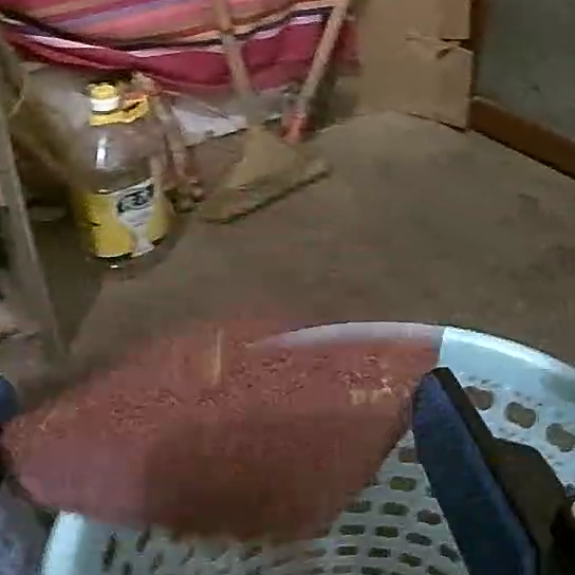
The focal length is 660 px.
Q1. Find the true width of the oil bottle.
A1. 0.15 meters

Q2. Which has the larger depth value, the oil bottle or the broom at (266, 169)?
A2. The broom

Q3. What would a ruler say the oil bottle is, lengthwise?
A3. 0.31 meters

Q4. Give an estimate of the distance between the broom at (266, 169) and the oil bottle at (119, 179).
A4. 0.39 meters

